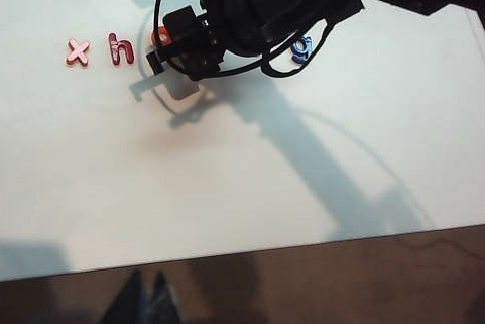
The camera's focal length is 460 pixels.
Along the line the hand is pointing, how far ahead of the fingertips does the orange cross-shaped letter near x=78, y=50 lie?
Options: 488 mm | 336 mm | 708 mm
336 mm
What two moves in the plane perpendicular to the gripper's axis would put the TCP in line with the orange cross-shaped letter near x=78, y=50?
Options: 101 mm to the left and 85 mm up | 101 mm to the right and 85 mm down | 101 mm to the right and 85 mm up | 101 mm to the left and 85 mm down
101 mm to the left and 85 mm down
